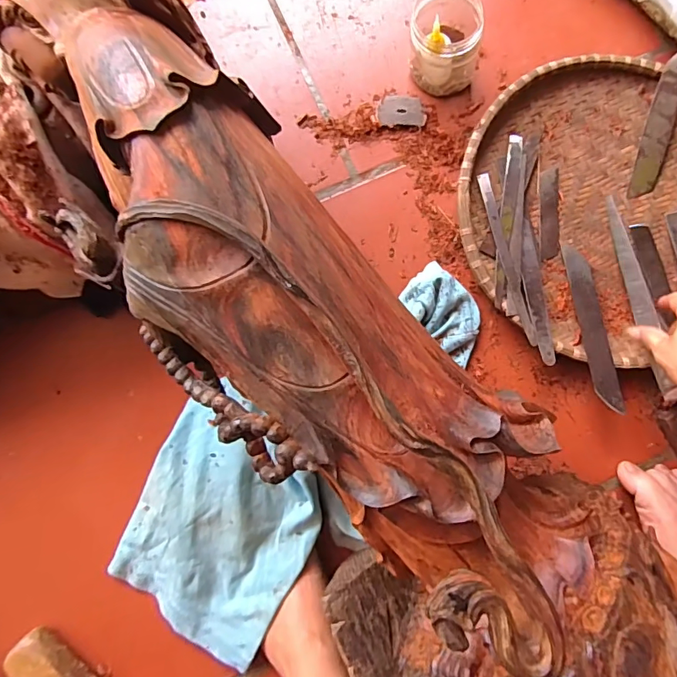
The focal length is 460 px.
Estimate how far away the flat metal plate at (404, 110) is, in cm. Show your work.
Endpoints: (375, 112), (426, 112)
True size ~ 5.7 cm
Size in the image = 426 - 375 = 51 px
Depth = focal length * true size / size in the image = 460 * 5.7 / 51 = 51.4 cm
